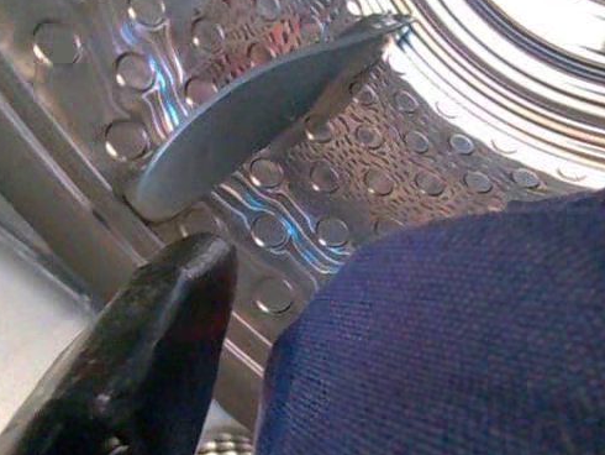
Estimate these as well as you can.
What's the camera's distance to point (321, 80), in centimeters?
approximately 35.5 cm
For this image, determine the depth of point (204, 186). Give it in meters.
approximately 0.298 m
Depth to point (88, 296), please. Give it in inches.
approximately 8.2 in
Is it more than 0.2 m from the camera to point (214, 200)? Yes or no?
yes
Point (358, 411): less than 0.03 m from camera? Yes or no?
no
